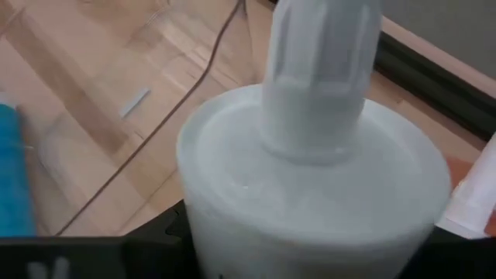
Question: Turn this photo upside down. Is the blue tube located at <18, 225> then to the right or left of the gripper?
Answer: right

Question: To centre the white nozzle located at <326, 30> in the next shot, should the wrist yaw right or left?
Answer: right

Question: Going to the blue tube located at <18, 225> after the white nozzle located at <326, 30>, would the gripper head left or right?
Answer: left

